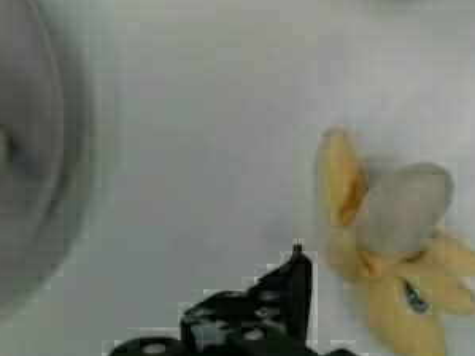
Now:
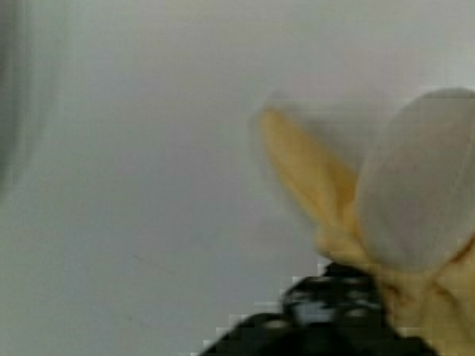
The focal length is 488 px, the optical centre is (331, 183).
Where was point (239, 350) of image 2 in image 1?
on the gripper
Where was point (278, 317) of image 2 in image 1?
on the gripper
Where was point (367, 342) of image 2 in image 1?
on the gripper
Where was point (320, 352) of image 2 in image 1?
on the gripper
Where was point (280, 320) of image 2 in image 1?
on the gripper
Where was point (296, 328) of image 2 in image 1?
on the gripper
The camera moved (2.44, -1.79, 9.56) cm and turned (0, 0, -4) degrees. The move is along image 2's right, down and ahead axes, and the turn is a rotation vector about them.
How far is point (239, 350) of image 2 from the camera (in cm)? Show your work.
Match in image 1: it moves with the camera, so can't triangulate
Depth ~ 9.4 cm
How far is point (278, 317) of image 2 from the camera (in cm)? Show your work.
Match in image 1: it moves with the camera, so can't triangulate
Depth ~ 10.7 cm
